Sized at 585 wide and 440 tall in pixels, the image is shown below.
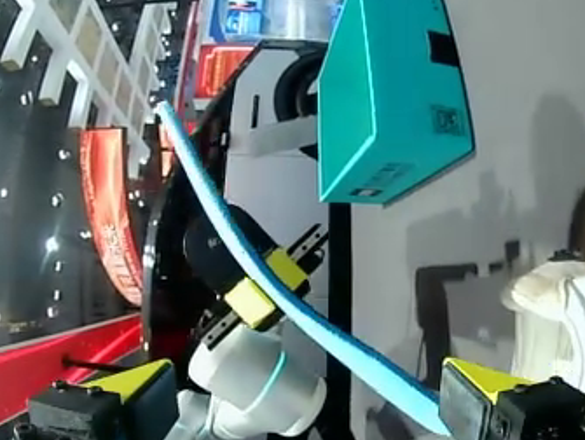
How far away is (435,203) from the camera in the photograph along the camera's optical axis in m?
0.547

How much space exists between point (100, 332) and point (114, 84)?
5.117 meters

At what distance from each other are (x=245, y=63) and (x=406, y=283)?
8.998 feet

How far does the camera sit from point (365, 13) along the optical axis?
451 mm

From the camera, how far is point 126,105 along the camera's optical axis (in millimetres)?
6928

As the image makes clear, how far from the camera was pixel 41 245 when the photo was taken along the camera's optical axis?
546.6 centimetres

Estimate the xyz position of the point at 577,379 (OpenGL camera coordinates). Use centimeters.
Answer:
(17.1, -9.5, -15.9)

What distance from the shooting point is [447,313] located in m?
0.493

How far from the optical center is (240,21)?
6578 millimetres

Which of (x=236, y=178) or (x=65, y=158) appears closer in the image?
(x=236, y=178)

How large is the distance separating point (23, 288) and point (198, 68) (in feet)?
17.332

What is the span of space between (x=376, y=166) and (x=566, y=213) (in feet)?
0.950

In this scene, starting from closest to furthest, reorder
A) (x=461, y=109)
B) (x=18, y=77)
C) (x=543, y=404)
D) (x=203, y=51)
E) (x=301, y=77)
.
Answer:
(x=543, y=404) < (x=461, y=109) < (x=301, y=77) < (x=18, y=77) < (x=203, y=51)

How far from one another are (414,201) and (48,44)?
721.4 cm

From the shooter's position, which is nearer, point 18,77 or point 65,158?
point 18,77

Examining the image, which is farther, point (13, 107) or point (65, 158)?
point (65, 158)

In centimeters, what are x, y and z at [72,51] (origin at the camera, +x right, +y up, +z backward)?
(-416.7, 320.5, -559.1)

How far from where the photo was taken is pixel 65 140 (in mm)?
5946

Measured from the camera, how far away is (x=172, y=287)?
2.637m

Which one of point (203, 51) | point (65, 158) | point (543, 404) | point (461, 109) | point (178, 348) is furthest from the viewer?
point (203, 51)

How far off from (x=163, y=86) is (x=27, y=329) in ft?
17.760

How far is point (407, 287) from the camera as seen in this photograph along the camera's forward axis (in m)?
0.649

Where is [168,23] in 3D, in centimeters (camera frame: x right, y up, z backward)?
(-279.5, 439.7, -714.6)
